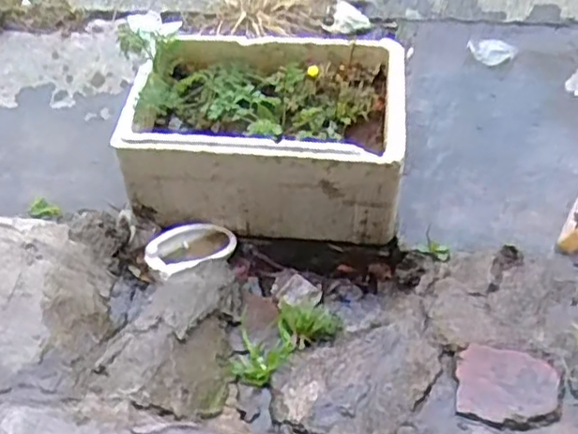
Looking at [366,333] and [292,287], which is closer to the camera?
[366,333]

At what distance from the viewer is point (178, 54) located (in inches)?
37.56

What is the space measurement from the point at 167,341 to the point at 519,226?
0.533 meters

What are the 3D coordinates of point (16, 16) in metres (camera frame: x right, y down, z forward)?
(-0.494, -0.363, 1.174)

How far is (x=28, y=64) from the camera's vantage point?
1140 mm

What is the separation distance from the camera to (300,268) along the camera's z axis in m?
0.988

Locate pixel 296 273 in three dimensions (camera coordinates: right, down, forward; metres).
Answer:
(0.012, 0.084, 0.982)

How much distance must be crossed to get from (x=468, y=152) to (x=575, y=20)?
24.3 centimetres

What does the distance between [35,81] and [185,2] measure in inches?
12.01

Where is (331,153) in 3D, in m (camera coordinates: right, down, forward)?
(0.054, -0.080, 0.837)

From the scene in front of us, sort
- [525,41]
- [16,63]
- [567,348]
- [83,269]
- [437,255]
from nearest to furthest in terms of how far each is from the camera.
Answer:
[567,348], [83,269], [437,255], [525,41], [16,63]

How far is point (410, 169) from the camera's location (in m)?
1.005

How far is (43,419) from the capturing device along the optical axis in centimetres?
54.7

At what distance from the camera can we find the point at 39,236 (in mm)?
828

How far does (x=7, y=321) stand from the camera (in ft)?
2.387

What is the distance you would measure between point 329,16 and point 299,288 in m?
0.488

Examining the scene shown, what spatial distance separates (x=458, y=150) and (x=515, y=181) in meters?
0.103

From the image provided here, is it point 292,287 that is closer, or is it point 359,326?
point 359,326

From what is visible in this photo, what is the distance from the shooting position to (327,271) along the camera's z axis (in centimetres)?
98.6

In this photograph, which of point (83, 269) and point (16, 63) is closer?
point (83, 269)

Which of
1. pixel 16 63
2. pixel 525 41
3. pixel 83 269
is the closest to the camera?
pixel 83 269

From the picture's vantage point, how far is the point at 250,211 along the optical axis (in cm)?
92.4

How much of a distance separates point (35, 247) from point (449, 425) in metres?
0.529
